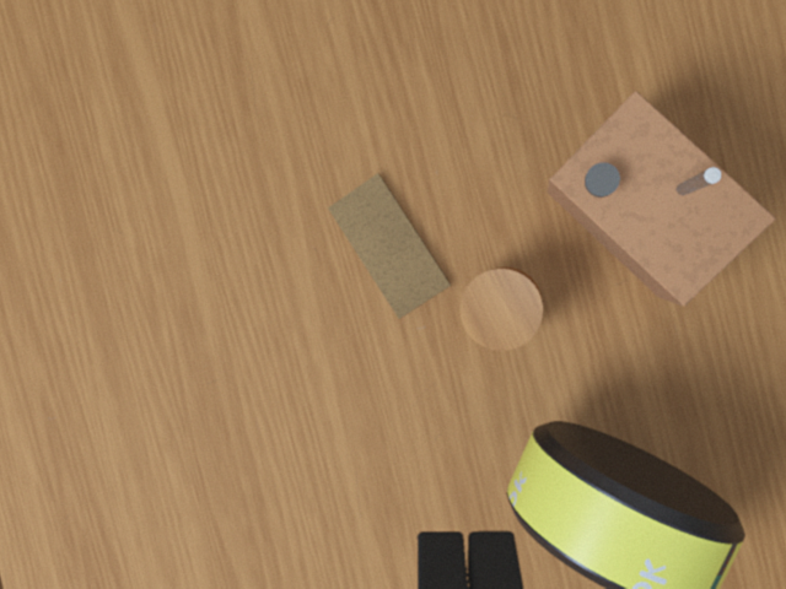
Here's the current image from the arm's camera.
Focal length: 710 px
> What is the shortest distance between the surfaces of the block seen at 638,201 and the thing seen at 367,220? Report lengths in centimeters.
5.9 cm
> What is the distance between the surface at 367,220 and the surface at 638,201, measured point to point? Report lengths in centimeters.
12.5 cm
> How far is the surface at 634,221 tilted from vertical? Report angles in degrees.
90°
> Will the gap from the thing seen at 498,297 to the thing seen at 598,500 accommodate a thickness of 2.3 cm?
yes
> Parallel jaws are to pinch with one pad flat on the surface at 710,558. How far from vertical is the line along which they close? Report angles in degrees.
37°
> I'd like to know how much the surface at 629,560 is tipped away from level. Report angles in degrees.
1°
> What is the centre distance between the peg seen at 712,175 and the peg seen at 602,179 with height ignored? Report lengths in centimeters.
2.9 cm
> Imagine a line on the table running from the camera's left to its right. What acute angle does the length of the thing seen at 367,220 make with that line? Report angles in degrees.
57°
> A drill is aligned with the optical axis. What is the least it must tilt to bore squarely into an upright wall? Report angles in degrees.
78°
